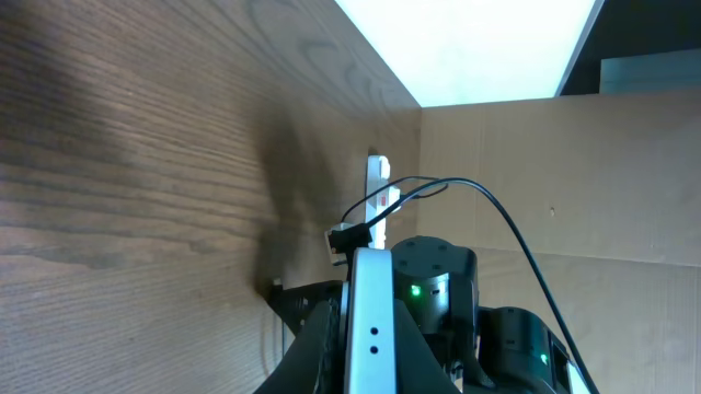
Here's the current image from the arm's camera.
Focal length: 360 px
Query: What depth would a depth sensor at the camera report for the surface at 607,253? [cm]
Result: 87.6
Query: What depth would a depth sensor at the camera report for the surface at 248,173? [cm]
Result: 36.8
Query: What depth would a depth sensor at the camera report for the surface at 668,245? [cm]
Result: 82.4
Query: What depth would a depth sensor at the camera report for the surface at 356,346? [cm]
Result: 7.2
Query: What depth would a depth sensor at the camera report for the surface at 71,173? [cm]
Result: 21.5
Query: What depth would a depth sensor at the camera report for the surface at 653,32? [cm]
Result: 77.4
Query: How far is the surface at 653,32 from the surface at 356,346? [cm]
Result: 104.0
